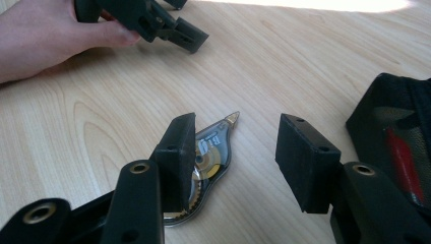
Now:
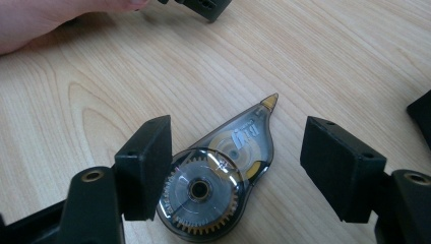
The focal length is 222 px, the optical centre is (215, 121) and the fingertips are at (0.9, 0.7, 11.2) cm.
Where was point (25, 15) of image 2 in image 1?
[45, 51]
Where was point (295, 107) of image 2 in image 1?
[255, 122]
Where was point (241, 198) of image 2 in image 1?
[202, 193]
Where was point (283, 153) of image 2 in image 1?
[241, 159]
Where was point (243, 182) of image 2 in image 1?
[203, 180]
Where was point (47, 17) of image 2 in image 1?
[61, 52]
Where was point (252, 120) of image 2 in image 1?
[216, 132]
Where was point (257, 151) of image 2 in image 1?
[217, 157]
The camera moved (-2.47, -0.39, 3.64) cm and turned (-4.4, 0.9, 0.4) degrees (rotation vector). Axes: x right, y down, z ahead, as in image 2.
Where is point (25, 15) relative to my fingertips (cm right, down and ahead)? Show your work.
Same point in image 1: (45, 51)
Lens distortion: small
With the camera's turn undone = (45, 51) rotated by (4.4, -0.9, -0.4) degrees = (34, 32)
Shift in y = 32 - 15 = 17 px
Pixels from centre = 32 - 121 = -89 px
Depth = (focal length * move down - pixels from centre * move ahead) / shift = (222 * (-0.39) - (-89) * 3.64) / 17 = (-86.58 - (-323.96)) / 17 = 237.38 / 17 = 14.0 cm
Right of the camera = (x - centre x) * depth / focal length = (25 - 215) * 14.0 / 222 = -12.0 cm
Down from the camera = (y - centre y) * depth / focal length = (15 - 121) * 14.0 / 222 = -6.7 cm
From the fingertips = (right, down, depth) - fingertips = (-12.0, -6.7, 14.0) - (0.9, 0.7, 11.2) = (-12.9, -7.4, 2.8) cm
Would the fingertips close on that exact spot? no
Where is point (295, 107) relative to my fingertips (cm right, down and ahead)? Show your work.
Same point in image 1: (255, 122)
Lens distortion: small
With the camera's turn undone = (255, 122) rotated by (4.4, -0.9, -0.4) degrees = (251, 105)
Shift in x = 251 - 295 = -44 px
Pixels from centre = 251 - 215 = 36 px
Depth = (focal length * move right - pixels from centre * move ahead) / shift = (222 * (-2.47) - 36 * 3.64) / (-44) = (-548.34 - 131.04) / (-44) = -679.38 / (-44) = 15.4 cm
Right of the camera = (x - centre x) * depth / focal length = (295 - 215) * 15.4 / 222 = 5.5 cm
Down from the camera = (y - centre y) * depth / focal length = (107 - 121) * 15.4 / 222 = -1.0 cm
From the fingertips = (right, down, depth) - fingertips = (5.5, -1.0, 15.4) - (0.9, 0.7, 11.2) = (4.6, -1.7, 4.2) cm
Would the fingertips close on that exact spot? no
